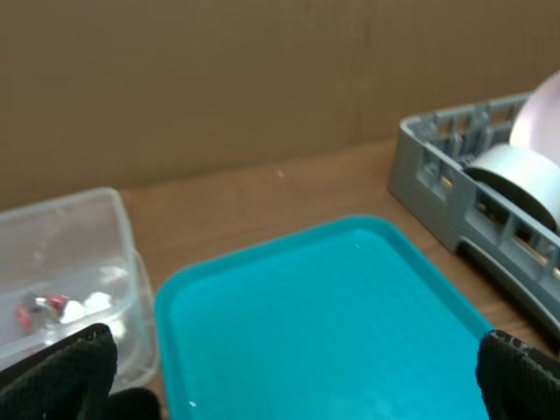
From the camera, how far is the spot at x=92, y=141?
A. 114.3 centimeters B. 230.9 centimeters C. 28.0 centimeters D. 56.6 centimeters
D
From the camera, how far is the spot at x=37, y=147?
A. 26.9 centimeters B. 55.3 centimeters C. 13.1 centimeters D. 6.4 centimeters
B
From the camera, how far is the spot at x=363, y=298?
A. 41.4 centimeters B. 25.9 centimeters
A
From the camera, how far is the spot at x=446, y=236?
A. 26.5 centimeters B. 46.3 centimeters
B
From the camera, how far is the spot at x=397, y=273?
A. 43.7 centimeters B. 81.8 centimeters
A
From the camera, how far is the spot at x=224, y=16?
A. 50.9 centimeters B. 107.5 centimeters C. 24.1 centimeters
A
